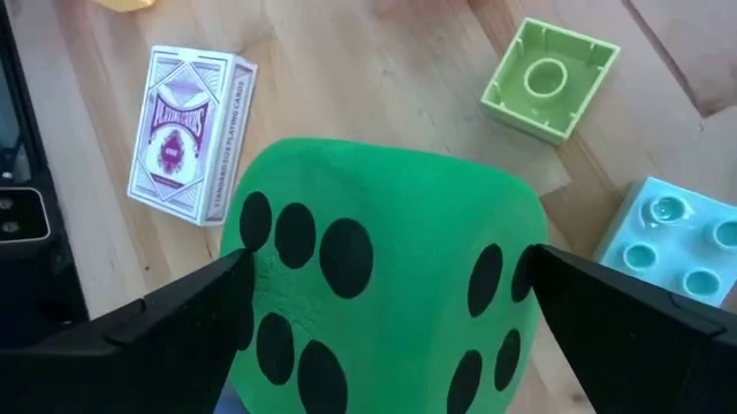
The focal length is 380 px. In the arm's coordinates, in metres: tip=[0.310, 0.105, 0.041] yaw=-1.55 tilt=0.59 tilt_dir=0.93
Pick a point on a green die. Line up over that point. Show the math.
Green die: at (387, 230)
Going straight down, the gripper lands at: (402, 268)
Error right in the image ≈ 0.008 m (measured in the arm's xy plane; from this camera angle, the point appears left of the landing spot)
Error up in the image ≈ 0.014 m
Image right, in the arm's axes = (cos(yaw), sin(yaw)) = (cos(-1.55), sin(-1.55)) = (0.021, -1.000)
Image up, in the arm's axes = (-sin(yaw), cos(yaw)) = (1.000, 0.021)
Move = error right × image right + error up × image up = 0.008 × (0.021, -1.000) + 0.014 × (1.000, 0.021) = (0.014, -0.008) m
Goal = tip + move = (0.310, 0.105) + (0.014, -0.008) = (0.324, 0.097) m
Distance to move = √(0.014² + (-0.008)²) = 0.016 m
Lined up before the move (within 0.02 m)? 0.016 < 0.02, so yes
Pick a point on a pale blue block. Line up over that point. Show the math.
Pale blue block: at (669, 242)
Going straight down, the gripper lands at: (402, 268)
Error right in the image ≈ 0.070 m
Error up in the image ≈ 0.008 m
Image right, in the arm's axes = (cos(yaw), sin(yaw)) = (cos(-1.55), sin(-1.55)) = (0.021, -1.000)
Image up, in the arm's axes = (-sin(yaw), cos(yaw)) = (1.000, 0.021)
Move = error right × image right + error up × image up = 0.070 × (0.021, -1.000) + 0.008 × (1.000, 0.021) = (0.009, -0.070) m
Goal = tip + move = (0.310, 0.105) + (0.009, -0.070) = (0.319, 0.035) m
Distance to move = √(0.009² + (-0.070)²) = 0.071 m
Lined up before the move (within 0.02 m)? 0.071 ≥ 0.02, so no
